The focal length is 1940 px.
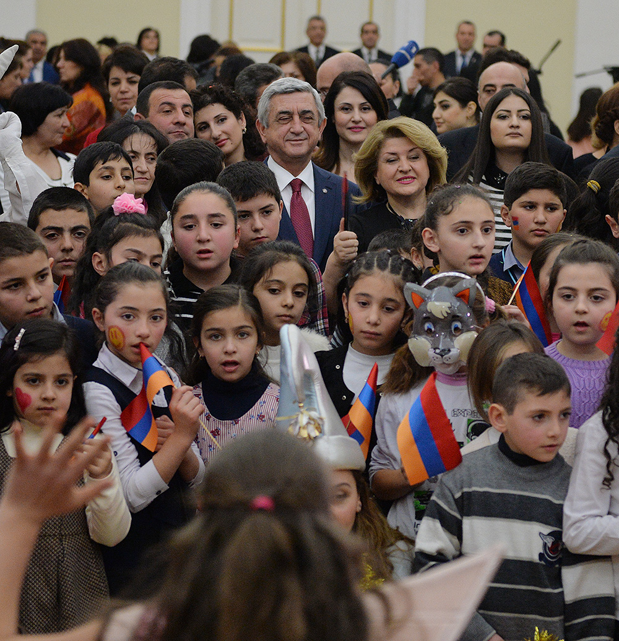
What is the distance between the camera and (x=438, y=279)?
5.88 meters

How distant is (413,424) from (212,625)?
8.91ft

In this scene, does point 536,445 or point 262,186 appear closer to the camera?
point 536,445

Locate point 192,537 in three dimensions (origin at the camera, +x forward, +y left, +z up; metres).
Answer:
(2.52, 0.15, -0.28)

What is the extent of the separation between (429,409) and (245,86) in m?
6.07

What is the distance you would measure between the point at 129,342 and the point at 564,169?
12.8 feet

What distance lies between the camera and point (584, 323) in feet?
19.0

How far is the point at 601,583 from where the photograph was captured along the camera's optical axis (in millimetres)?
4906

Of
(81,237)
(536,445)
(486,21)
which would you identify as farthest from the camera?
(486,21)

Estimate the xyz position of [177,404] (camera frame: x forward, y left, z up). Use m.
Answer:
(5.33, 0.36, -0.23)

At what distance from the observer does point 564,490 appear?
195 inches

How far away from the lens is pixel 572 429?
5.38m

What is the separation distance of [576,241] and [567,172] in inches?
123

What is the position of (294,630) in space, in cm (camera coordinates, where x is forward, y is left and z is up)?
(235, 2, -38)

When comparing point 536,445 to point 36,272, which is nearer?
point 536,445

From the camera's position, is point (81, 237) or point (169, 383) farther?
point (81, 237)

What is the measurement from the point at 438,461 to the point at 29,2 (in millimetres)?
16992

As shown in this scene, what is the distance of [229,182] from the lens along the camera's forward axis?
766 cm

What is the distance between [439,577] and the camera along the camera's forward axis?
9.01ft

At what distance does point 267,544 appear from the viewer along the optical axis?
2420mm

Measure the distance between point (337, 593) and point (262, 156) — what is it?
8.04 meters

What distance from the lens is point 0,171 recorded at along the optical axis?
30.3ft

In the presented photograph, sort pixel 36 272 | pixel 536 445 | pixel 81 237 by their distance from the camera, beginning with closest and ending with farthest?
pixel 536 445 < pixel 36 272 < pixel 81 237
